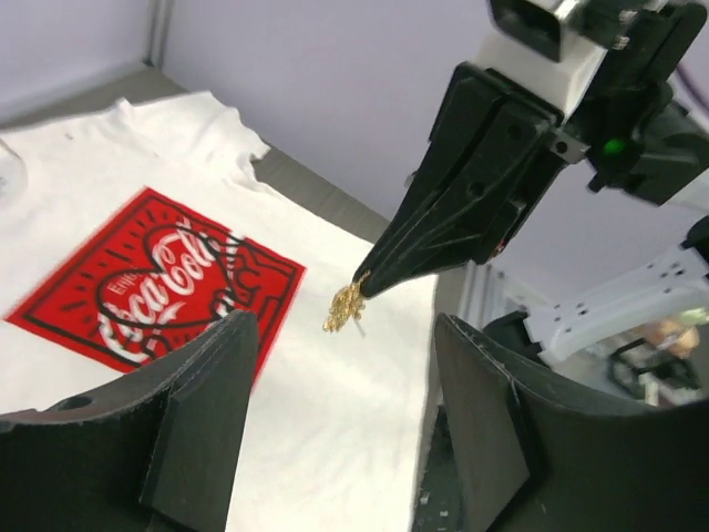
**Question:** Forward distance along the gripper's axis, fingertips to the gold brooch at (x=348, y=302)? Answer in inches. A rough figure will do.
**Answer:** 2 inches.

